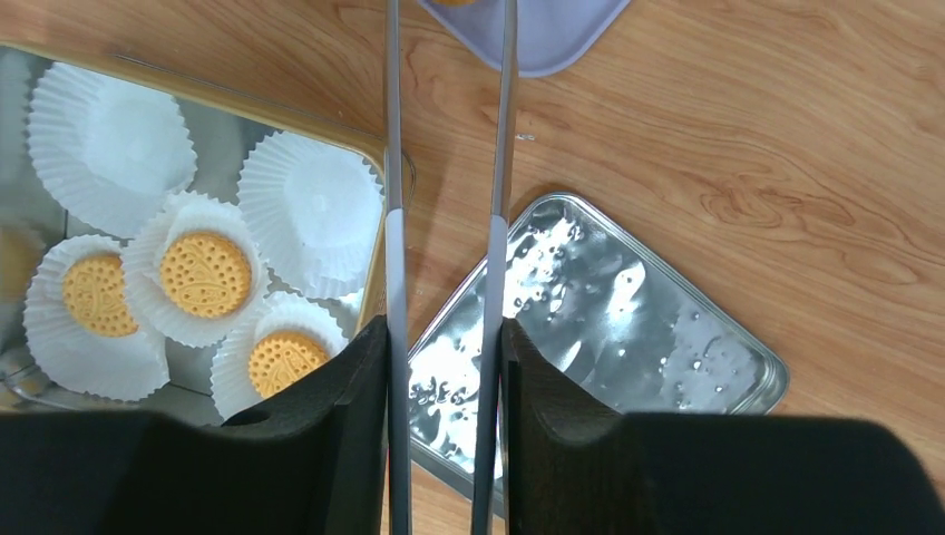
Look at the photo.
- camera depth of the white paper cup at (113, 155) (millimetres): 251
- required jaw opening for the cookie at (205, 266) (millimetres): 48
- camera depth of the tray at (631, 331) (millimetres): 276
